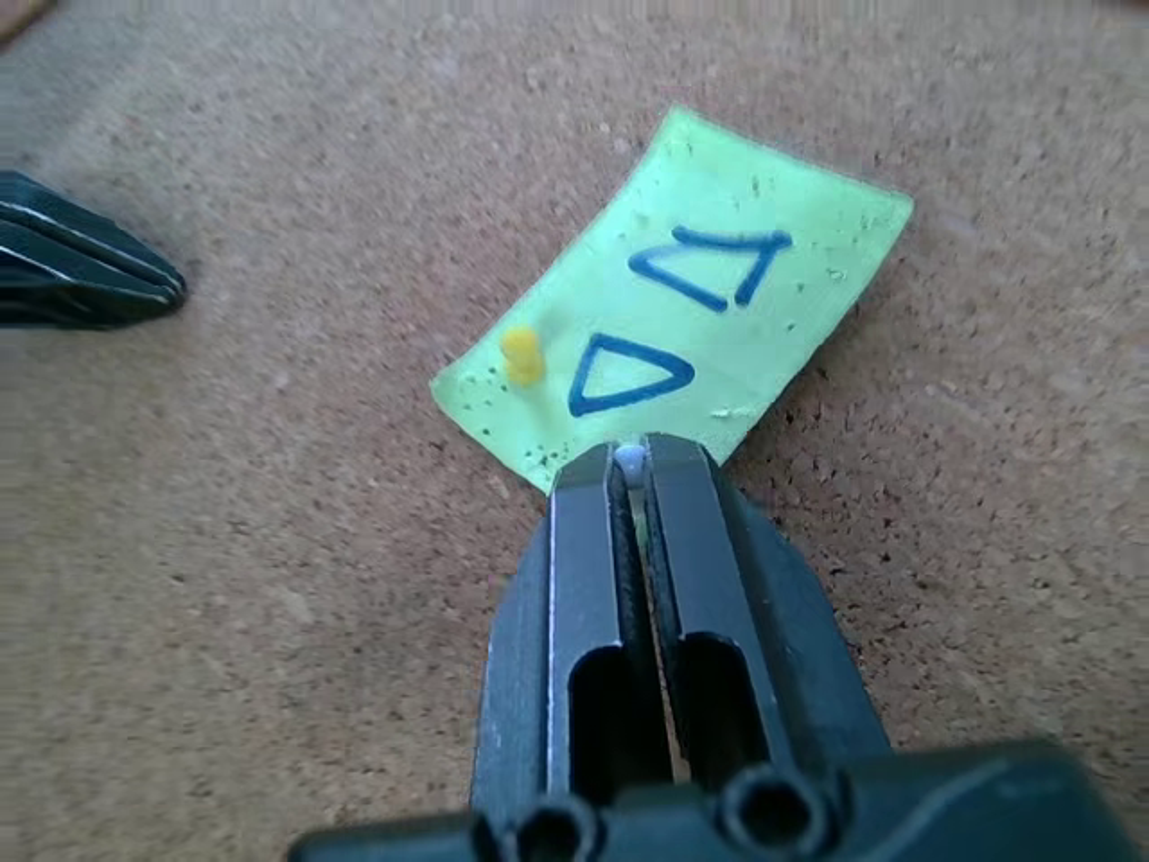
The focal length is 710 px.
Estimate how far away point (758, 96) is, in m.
0.15
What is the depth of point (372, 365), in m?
0.14
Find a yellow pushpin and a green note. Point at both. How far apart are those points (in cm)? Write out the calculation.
Yellow pushpin: pixel (523, 352), depth ≈ 13.5 cm
Green note: pixel (674, 324), depth ≈ 13.3 cm
Offset in the image plane ≈ 2.9 cm
Depth offset = 13.5 - 13.3 = 0.2 cm
Distance = √(offset in the image plane² + depth offset²) = √(2.9² + 0.2²) = 2.9 cm
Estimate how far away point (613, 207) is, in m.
0.15
